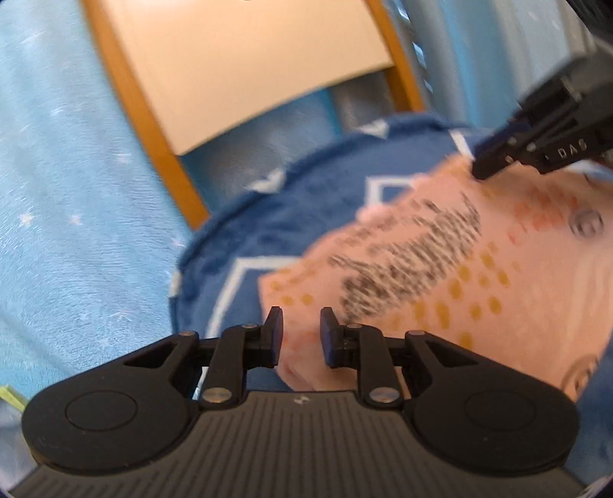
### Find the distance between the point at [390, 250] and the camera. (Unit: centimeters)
16.3 centimeters

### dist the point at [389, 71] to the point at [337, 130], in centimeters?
12.1 centimeters

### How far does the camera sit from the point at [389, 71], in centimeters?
33.9 centimeters

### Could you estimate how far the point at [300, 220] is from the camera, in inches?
9.9 inches

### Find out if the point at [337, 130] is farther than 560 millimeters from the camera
nope

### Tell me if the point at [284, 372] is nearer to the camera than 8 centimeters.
nope

